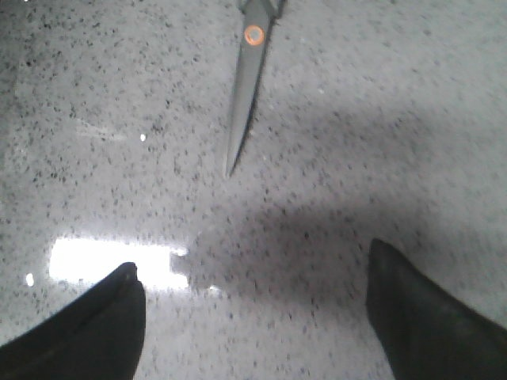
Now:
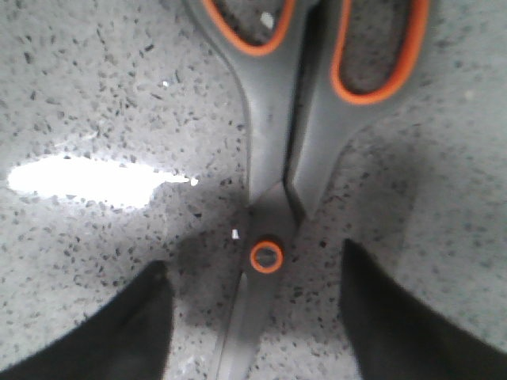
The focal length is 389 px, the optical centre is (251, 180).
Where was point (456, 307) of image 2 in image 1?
[373, 70]
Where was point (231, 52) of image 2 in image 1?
out of view
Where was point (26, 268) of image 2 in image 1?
[118, 57]
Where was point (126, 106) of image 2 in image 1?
out of view
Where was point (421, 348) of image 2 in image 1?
on the gripper
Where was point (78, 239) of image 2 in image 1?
[147, 39]
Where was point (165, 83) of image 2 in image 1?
out of view
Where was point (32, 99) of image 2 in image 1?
out of view
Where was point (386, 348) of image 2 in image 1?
on the gripper
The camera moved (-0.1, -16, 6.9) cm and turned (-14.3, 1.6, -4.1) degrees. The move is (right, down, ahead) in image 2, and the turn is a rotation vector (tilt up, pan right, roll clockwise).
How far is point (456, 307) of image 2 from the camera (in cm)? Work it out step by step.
Match in image 1: (373, 70)
Lens distortion: small
With the camera's turn undone = (373, 70) rotated by (14.3, -1.6, 4.1) degrees = (386, -34)
Parallax in y = -34 - 307 = -341 px
Pixels from centre = -34 - 180 = -214 px
Depth = (focal length * move down - pixels from centre * move ahead) / parallax = (389 * (-16) - (-214) * 6.9) / (-341) = (-6224 - (-1476.6)) / (-341) = -4747.4 / (-341) = 13.9 cm
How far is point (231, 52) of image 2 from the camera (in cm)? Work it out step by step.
Match in image 1: out of view, so can't triangulate
Depth ~ 11.9 cm
